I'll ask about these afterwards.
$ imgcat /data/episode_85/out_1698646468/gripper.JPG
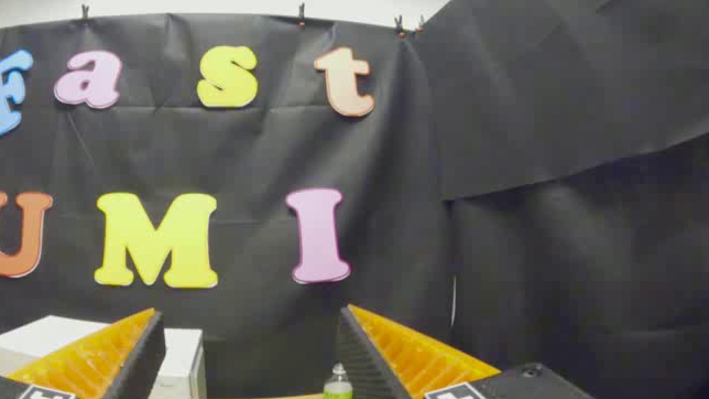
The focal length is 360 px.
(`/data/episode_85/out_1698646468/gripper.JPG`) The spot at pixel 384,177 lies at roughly 105.4 cm from the camera.
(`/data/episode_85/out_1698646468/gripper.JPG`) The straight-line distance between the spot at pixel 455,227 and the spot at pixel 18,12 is 234.4 cm.
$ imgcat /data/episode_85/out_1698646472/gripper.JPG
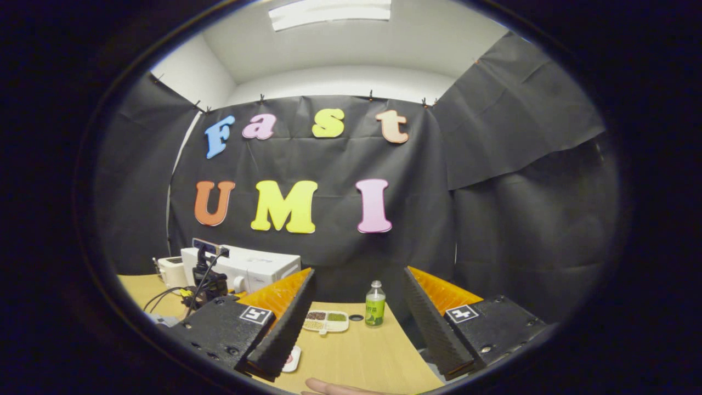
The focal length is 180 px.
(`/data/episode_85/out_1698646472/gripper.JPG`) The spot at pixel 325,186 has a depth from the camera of 84.8 cm.
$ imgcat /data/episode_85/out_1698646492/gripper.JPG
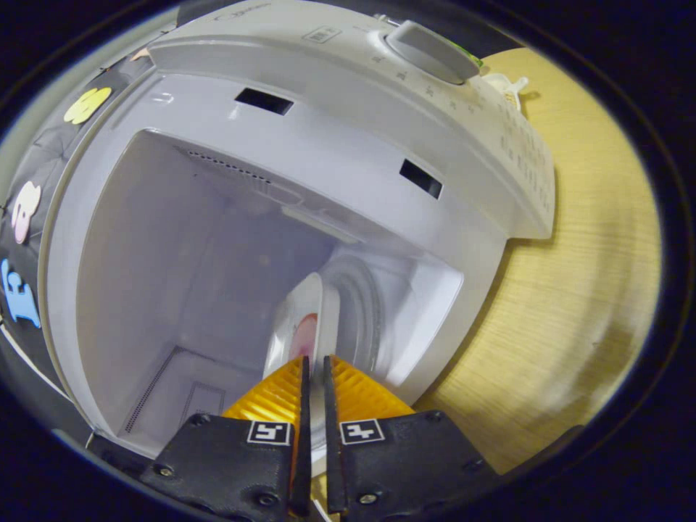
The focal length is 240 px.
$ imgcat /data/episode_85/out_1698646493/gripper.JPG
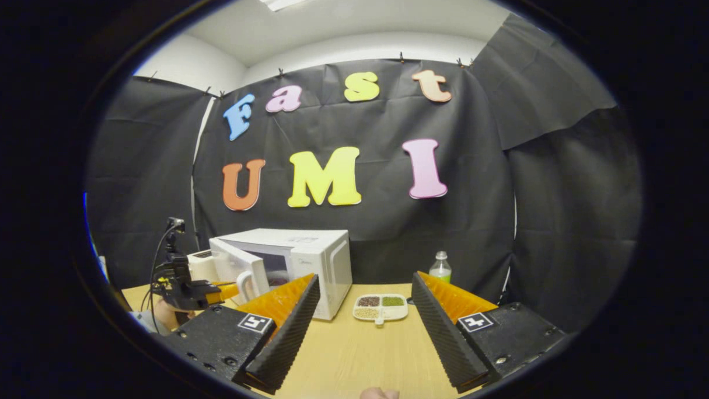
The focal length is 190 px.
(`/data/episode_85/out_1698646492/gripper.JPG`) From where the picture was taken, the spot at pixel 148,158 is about 9.9 cm away.
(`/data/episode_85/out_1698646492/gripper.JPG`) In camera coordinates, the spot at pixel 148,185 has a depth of 11.5 cm.
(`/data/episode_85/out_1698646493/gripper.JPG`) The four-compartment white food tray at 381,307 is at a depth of 45.1 cm.
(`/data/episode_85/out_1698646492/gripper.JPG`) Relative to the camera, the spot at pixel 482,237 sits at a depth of 13.6 cm.
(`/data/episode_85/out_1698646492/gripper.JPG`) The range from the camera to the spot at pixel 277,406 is 7.8 cm.
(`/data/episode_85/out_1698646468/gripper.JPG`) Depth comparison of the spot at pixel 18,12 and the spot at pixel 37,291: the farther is the spot at pixel 18,12.
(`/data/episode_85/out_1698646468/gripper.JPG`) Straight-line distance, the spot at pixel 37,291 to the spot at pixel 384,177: 107.0 cm.
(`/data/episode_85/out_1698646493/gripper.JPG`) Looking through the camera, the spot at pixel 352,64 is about 84.3 cm away.
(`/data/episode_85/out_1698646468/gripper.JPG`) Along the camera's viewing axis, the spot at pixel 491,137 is 93.2 cm out.
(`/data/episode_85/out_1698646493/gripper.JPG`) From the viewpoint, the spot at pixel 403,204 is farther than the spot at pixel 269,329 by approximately 66.0 cm.
